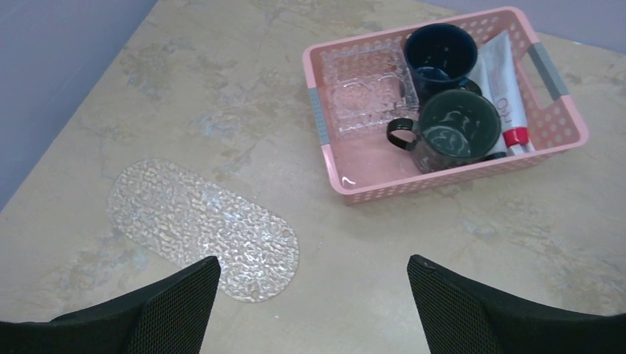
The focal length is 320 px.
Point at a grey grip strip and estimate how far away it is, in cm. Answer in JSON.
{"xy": [557, 88], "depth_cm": 37.5}
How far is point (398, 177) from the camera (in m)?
0.437
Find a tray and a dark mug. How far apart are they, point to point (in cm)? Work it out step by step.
Tray: pixel (372, 169), depth ≈ 44.2 cm
Dark mug: pixel (455, 129), depth ≈ 42.7 cm
Gap across the image ≈ 12.1 cm
Depth gap = 44.2 − 42.7 = 1.5 cm
Distance = √(gap across the image² + depth gap²) = √(12.1² + 1.5²) = 12.2 cm
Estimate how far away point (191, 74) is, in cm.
52.0
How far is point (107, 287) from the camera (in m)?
0.416
